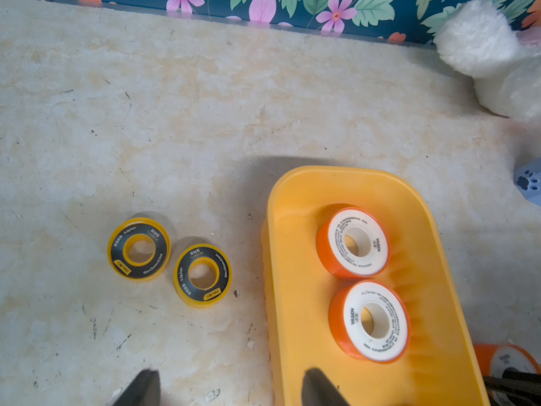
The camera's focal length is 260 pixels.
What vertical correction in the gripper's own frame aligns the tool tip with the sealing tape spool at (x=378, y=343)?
Move the gripper 10.3 cm down.
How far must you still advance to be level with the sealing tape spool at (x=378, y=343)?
Roughly 10.6 cm ahead of the tips.
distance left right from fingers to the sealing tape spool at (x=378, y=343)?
Close to 12.8 cm right.
